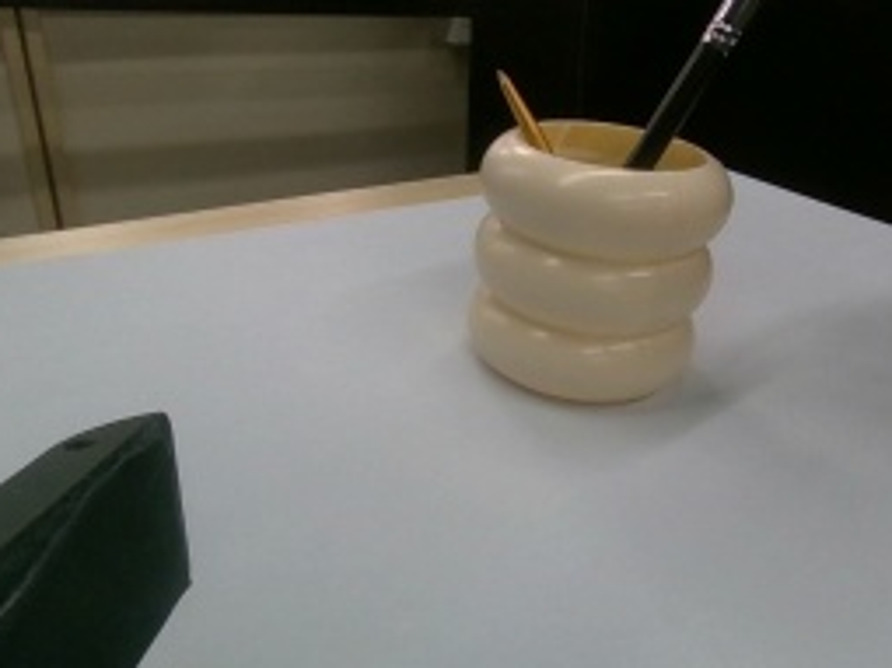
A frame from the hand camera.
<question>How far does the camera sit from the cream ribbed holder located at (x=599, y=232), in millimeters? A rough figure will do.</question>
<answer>roughly 279 mm</answer>
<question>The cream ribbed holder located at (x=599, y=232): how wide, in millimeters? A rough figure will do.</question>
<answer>roughly 98 mm</answer>
